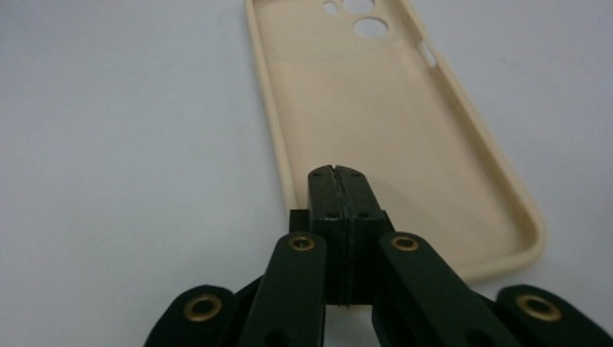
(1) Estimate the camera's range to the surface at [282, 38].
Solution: ~0.160 m.
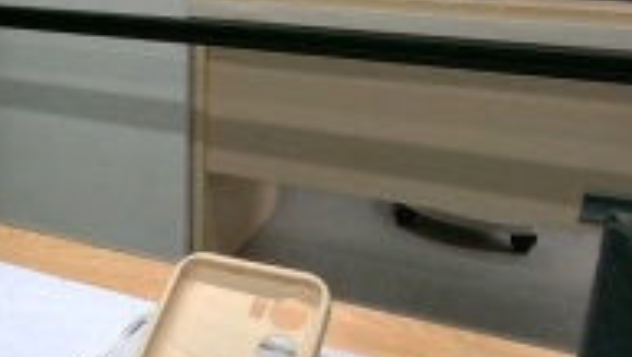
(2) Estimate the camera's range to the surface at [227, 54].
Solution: ~1.552 m.
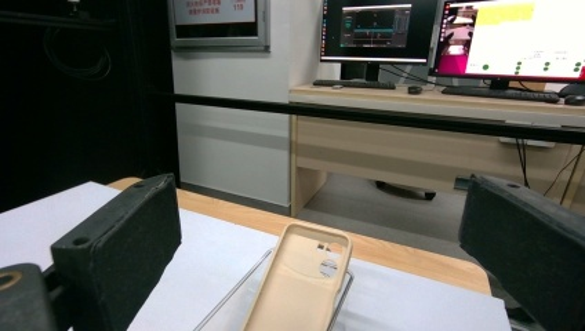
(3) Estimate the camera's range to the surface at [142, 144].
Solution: ~1.596 m.
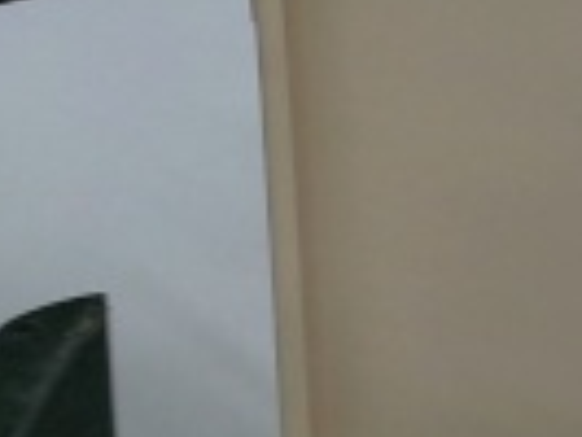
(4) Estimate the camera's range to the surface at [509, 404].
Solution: ~0.158 m.
